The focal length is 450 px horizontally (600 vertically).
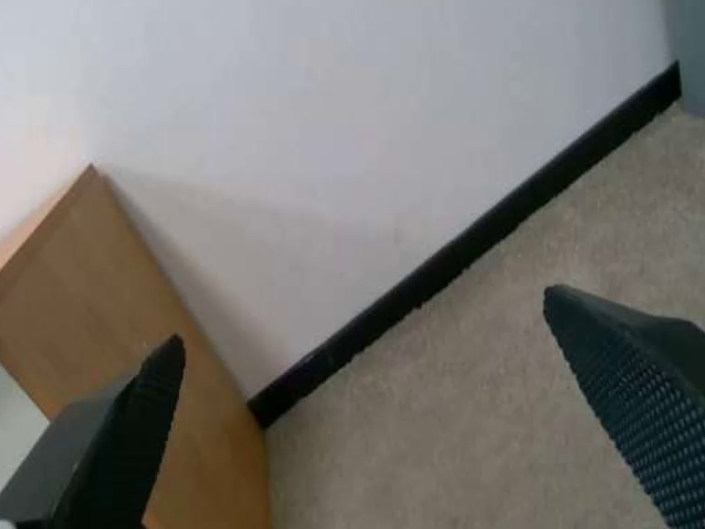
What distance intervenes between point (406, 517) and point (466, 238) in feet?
1.19

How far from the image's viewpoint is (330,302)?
75.5 cm

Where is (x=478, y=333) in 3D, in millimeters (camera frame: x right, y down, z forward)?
(193, 79, 691)

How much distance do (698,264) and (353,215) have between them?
1.523ft

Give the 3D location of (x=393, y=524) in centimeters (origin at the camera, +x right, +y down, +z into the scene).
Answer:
(5.2, 25.0, 57.6)

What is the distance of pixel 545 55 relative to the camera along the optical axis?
0.70 meters

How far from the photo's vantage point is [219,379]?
0.70 m

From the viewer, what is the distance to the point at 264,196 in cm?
67.0

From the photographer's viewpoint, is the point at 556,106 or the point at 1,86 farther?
the point at 556,106

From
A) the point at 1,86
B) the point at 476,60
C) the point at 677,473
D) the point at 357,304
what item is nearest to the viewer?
the point at 677,473

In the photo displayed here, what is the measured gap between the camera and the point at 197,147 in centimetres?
62.5

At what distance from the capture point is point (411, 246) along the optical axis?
755 mm

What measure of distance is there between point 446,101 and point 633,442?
635mm

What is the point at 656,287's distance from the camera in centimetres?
59.3

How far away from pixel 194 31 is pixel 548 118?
0.56 m

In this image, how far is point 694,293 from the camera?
22.21 inches

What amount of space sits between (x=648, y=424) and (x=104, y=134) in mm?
659

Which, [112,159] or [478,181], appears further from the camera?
[478,181]

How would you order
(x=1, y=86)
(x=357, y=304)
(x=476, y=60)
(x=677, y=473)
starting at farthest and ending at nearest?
(x=357, y=304)
(x=476, y=60)
(x=1, y=86)
(x=677, y=473)

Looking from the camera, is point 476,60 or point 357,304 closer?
point 476,60

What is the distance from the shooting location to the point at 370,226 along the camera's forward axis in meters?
0.73

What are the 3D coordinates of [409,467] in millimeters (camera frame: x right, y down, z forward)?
(78, 208, 613)

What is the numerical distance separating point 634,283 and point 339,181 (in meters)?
0.42
